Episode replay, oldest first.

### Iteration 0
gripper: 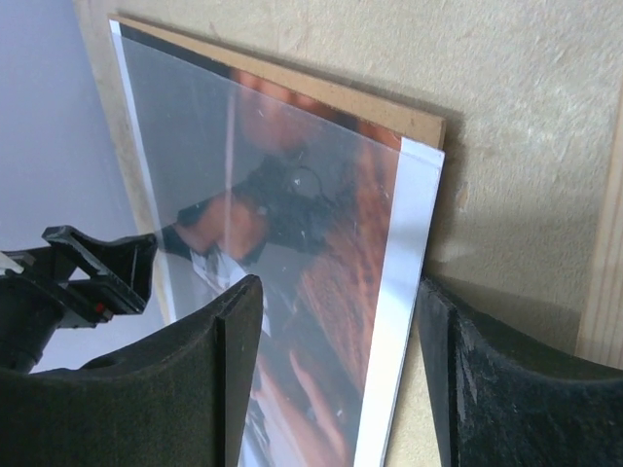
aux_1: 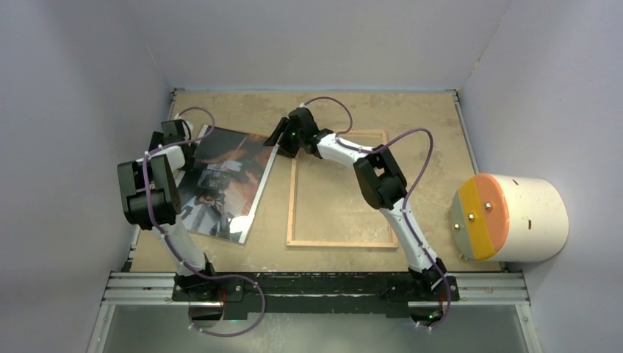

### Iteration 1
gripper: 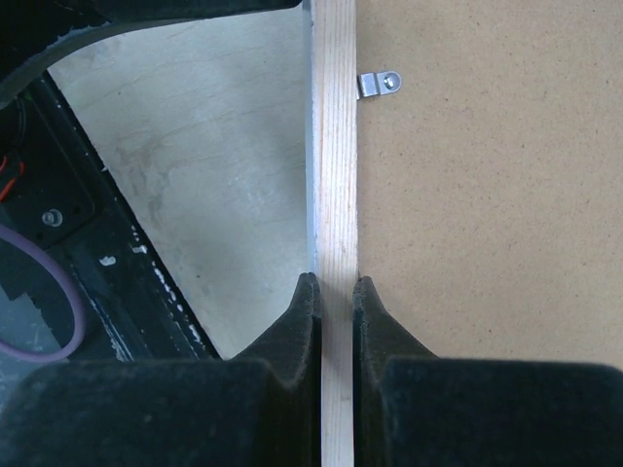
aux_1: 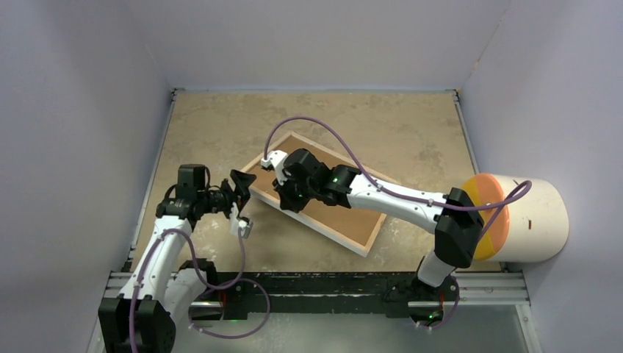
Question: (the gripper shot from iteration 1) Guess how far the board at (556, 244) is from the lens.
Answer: 18.0 centimetres

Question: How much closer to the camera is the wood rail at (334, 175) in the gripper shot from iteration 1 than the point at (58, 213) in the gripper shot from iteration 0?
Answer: 35.3 centimetres

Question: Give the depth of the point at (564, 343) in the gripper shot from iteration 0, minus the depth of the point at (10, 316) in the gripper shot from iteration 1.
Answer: -24.7 centimetres

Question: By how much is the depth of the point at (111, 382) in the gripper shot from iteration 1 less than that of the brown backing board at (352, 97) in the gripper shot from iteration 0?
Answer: 10.9 centimetres

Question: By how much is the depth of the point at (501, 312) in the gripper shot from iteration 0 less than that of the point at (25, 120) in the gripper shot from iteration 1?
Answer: 20.0 centimetres

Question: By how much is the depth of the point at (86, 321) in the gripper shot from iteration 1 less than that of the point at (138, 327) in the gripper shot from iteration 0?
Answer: 22.2 centimetres

